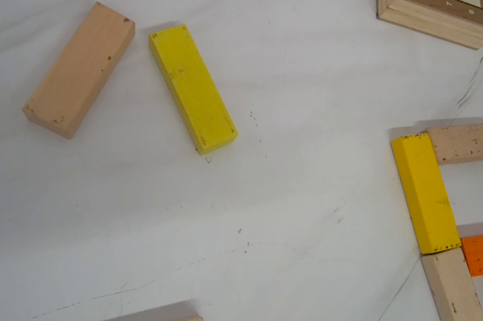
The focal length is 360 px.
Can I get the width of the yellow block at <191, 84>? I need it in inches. 1.2
